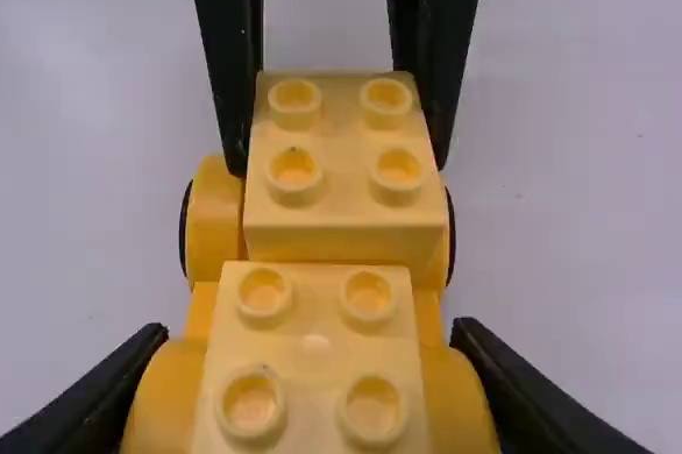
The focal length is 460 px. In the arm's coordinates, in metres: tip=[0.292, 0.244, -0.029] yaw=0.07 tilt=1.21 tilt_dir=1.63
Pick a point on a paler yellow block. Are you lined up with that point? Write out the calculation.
Paler yellow block: at (345, 186)
Spot straight below the gripper: (314, 347)
Offset right in the picture ≈ 0.005 m
Offset up in the picture ≈ 0.013 m
Picture right, in the arm's axes = (cos(yaw), sin(yaw)) = (cos(0.07), sin(0.07)) = (0.998, 0.070)
Picture up, in the arm's axes = (-sin(yaw), cos(yaw)) = (-0.070, 0.998)
Move = offset right × picture right + offset up × picture up = 0.005 × (0.998, 0.070) + 0.013 × (-0.070, 0.998) = (0.004, 0.013) m
New position = tip + move = (0.292, 0.244) + (0.004, 0.013) = (0.296, 0.257) m
Distance to move = √(0.004² + 0.013²) = 0.014 m
Lined up (within 0.02 m)? 0.014 < 0.02, so yes
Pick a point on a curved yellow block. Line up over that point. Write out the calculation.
Curved yellow block: at (214, 204)
Spot straight below the gripper: (314, 347)
Offset right in the picture ≈ -0.020 m
Offset up in the picture ≈ 0.021 m
Picture right, in the arm's axes = (cos(yaw), sin(yaw)) = (cos(0.07), sin(0.07)) = (0.998, 0.070)
Picture up, in the arm's axes = (-sin(yaw), cos(yaw)) = (-0.070, 0.998)
Move = offset right × picture right + offset up × picture up = -0.020 × (0.998, 0.070) + 0.021 × (-0.070, 0.998) = (-0.021, 0.020) m
New position = tip + move = (0.292, 0.244) + (-0.021, 0.020) = (0.271, 0.264) m
Distance to move = √((-0.021)² + 0.020²) = 0.029 m
Lined up before moving (within 0.02 m)? 0.029 ≥ 0.02, so no
